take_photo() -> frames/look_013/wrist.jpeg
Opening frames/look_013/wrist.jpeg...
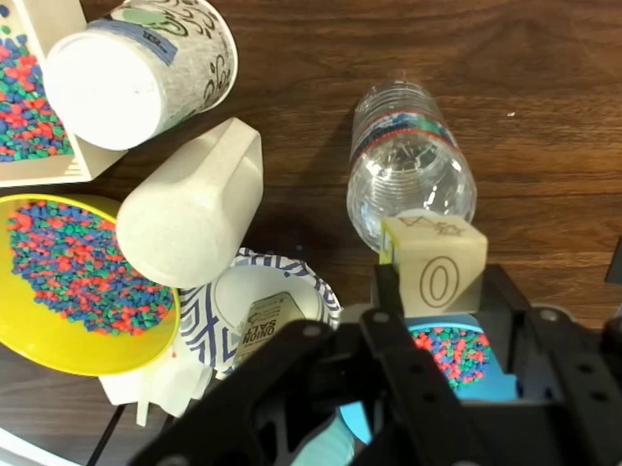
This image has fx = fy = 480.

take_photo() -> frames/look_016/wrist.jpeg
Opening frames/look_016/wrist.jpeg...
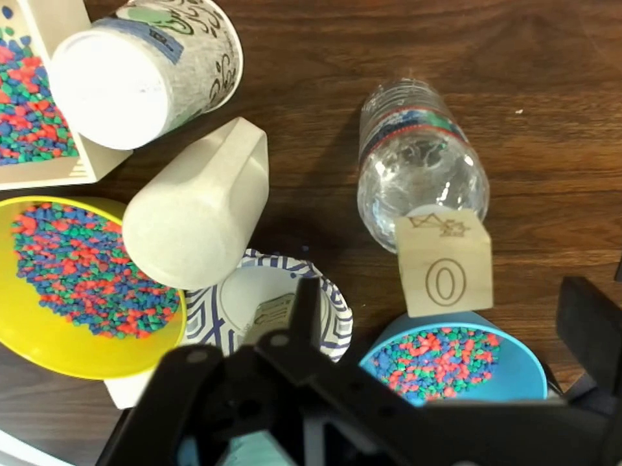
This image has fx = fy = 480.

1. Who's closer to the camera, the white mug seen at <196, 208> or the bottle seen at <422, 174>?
The bottle
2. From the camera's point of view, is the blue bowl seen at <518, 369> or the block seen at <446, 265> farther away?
The blue bowl
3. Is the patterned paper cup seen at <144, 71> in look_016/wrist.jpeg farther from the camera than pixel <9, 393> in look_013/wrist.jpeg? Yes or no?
No
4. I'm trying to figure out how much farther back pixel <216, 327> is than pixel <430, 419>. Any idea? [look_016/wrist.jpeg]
Around 36.7 centimeters
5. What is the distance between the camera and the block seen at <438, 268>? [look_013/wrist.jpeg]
Around 15.5 centimeters
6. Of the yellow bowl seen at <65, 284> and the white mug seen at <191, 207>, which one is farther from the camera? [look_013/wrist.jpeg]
The yellow bowl
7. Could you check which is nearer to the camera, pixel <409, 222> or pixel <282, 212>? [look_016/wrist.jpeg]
Pixel <409, 222>
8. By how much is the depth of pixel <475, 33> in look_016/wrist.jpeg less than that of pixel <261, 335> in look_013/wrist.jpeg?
8.0 centimeters
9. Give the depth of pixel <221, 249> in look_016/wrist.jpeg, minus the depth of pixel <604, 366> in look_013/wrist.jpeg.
21.9 centimeters
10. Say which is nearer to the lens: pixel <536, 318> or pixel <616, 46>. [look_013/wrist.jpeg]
Pixel <536, 318>
